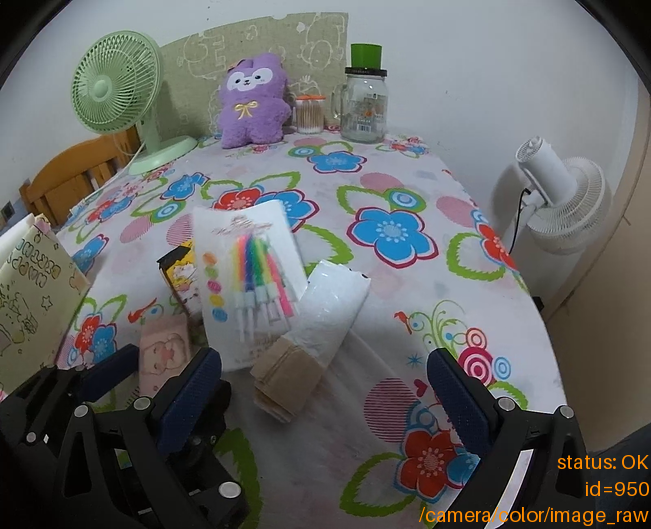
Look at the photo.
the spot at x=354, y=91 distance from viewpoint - 327 mm
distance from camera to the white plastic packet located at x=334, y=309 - 136 mm
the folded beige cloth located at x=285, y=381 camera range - 111 mm
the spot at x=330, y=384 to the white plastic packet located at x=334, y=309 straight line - 41 mm
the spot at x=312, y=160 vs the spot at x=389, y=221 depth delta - 105 mm
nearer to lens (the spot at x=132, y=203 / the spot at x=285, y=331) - the spot at x=285, y=331
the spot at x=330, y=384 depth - 129 mm
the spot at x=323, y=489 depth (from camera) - 90 mm
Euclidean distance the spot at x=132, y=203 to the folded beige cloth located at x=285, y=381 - 363 mm
